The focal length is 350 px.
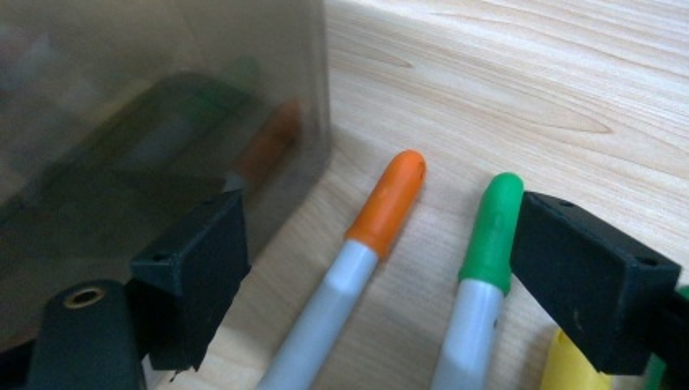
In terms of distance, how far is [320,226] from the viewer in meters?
0.15

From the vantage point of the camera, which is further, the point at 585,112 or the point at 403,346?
the point at 585,112

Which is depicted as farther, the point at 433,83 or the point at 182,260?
the point at 433,83

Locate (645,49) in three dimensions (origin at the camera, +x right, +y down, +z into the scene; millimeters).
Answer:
(154, -74, 179)

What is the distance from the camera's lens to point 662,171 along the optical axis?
145mm

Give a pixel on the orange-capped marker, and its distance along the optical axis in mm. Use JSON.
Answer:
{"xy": [390, 202], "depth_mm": 135}

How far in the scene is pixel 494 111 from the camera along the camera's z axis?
16.9 cm

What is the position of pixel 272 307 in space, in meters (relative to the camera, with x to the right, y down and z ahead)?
(-0.027, 0.043, 0.134)

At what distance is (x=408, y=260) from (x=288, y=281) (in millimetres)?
48

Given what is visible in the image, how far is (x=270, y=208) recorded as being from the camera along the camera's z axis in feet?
0.50

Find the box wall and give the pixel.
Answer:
(161, 122)

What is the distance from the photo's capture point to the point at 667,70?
6.71 inches

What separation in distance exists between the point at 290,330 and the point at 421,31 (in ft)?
0.57

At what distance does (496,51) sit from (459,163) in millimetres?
77

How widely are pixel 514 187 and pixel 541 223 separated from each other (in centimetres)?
5.7

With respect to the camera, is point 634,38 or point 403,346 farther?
point 634,38

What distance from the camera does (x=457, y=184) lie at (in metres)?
0.15

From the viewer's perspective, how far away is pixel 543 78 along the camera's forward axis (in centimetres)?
17.6

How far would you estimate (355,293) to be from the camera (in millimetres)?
123
